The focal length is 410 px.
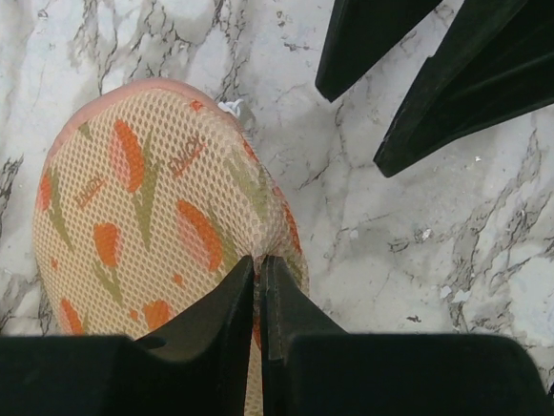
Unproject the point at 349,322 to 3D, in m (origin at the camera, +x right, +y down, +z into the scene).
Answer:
(0.046, 0.073, 0.262)

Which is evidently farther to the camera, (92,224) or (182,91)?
(92,224)

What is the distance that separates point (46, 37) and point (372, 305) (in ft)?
0.95

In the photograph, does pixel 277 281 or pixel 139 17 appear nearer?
pixel 277 281

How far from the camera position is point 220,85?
0.28m

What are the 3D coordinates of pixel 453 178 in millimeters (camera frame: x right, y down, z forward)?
(113, -19, 264)

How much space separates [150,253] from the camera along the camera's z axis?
176mm

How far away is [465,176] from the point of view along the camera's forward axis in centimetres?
26.4

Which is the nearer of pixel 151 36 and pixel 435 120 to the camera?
pixel 435 120

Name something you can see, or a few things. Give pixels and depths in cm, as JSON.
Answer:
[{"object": "white marble desk", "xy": [462, 227], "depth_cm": 26.2}]

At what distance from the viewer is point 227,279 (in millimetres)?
117

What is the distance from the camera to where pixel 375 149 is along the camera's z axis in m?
0.27

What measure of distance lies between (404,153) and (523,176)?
0.522 ft

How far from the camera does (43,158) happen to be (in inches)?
11.19

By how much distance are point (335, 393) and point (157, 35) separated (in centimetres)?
30.0

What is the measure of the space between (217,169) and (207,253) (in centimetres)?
3.4

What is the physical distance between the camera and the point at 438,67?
125mm

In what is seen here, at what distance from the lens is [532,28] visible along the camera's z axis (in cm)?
12.5
